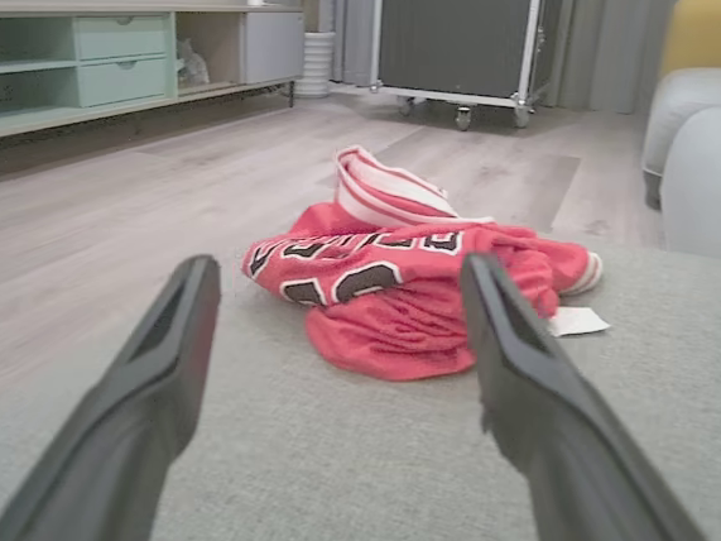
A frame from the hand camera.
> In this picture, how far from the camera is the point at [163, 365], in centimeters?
Its depth is about 8.0 cm.
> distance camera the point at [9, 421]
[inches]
Depth: 12.3 in.
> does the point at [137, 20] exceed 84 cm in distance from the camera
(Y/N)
Y
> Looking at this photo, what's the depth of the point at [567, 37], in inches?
141.3 in from the camera.
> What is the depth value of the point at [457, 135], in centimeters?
Around 276.3 cm.
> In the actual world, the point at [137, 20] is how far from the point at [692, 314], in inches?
approx 85.1 in
